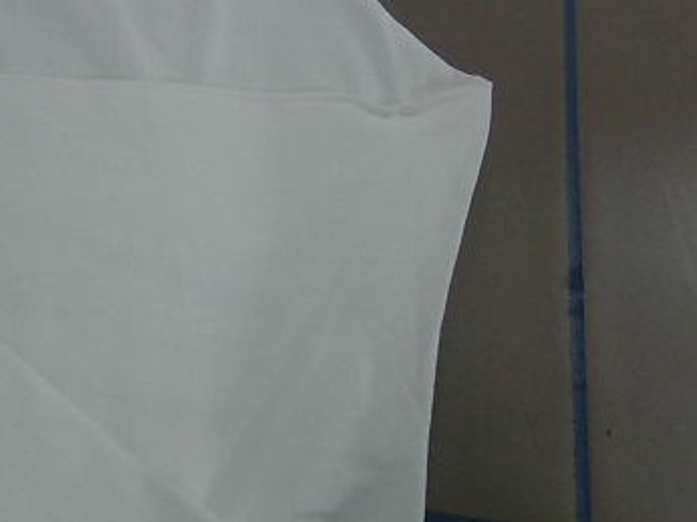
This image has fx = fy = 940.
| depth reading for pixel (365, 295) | 14.8 inches |
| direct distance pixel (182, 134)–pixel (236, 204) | 1.3 inches |
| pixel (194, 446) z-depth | 12.1 inches |
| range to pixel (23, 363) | 10.9 inches |
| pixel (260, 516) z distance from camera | 12.4 inches |
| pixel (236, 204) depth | 13.6 inches |
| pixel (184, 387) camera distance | 12.3 inches |
